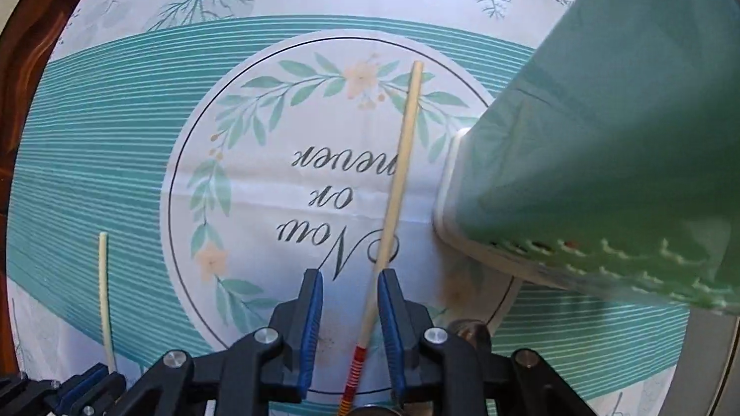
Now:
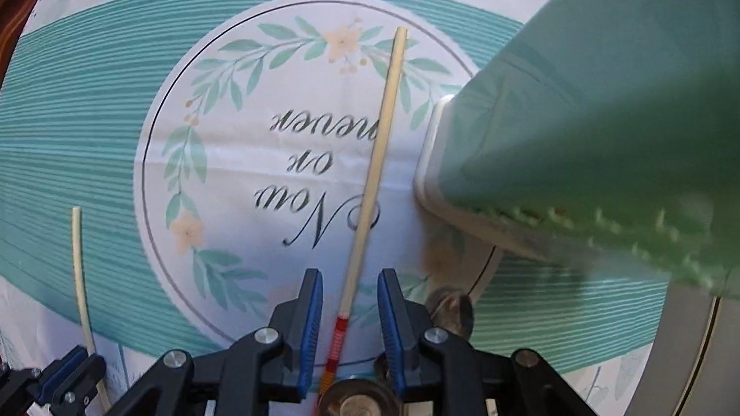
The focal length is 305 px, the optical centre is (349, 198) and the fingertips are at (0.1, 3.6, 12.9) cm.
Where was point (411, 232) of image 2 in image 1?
[429, 265]
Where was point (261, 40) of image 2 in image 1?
[282, 76]
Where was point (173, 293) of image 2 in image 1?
[196, 319]
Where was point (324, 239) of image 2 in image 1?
[344, 271]
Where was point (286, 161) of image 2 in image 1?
[308, 196]
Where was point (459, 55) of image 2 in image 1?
[475, 87]
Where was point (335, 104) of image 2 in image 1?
[355, 140]
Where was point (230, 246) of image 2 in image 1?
[252, 276]
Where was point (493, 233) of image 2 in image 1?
[510, 264]
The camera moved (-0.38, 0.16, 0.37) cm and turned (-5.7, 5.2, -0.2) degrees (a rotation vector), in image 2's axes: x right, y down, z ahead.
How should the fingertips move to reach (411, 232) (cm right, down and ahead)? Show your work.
Match in image 1: (429, 265)
Lens distortion: too large to triangulate
Depth ≈ 13.9 cm
Right of the camera = (x - centre x) × depth / focal length = (411 - 349) × 13.9 / 305 = 2.8 cm
Down from the camera = (y - centre y) × depth / focal length = (232 - 198) × 13.9 / 305 = 1.5 cm
From the fingertips = (right, down, depth) - fingertips = (2.8, 1.5, 13.9) - (0.1, 3.6, 12.9) = (2.7, -2.1, 1.0) cm
If I closed now, would that point be between the fingertips? maybe
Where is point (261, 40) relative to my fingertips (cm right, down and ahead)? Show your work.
Match in image 1: (282, 76)
Lens distortion: too large to triangulate
Depth ≈ 13.8 cm
Right of the camera ≈ -4.6 cm
Down from the camera ≈ -8.2 cm
From the fingertips = (right, down, depth) - fingertips = (-4.6, -8.2, 13.8) - (0.1, 3.6, 12.9) = (-4.7, -11.8, 0.9) cm
If I closed now, would that point be between the fingertips? no
